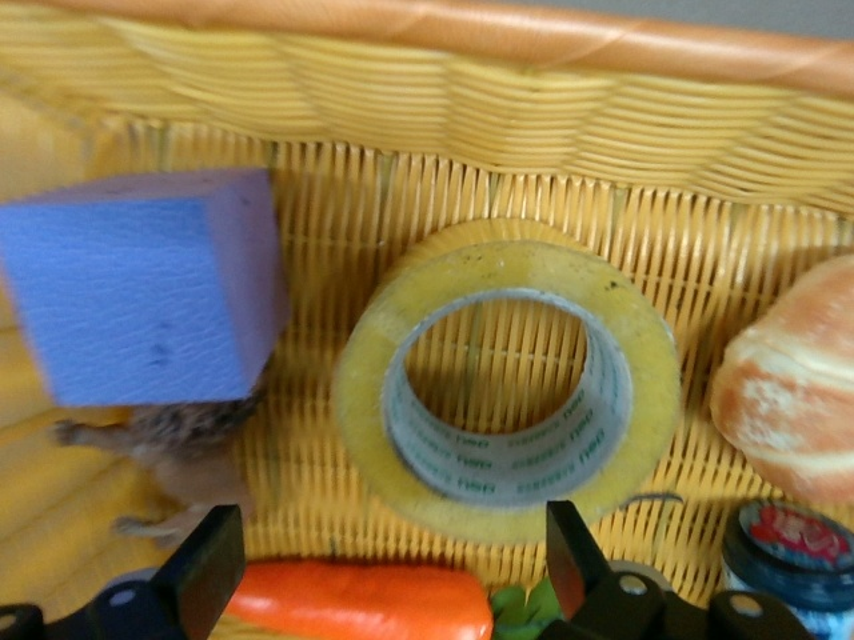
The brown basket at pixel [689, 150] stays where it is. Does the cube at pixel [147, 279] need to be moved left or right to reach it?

right

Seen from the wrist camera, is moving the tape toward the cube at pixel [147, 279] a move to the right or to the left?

left

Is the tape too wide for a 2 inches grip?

yes

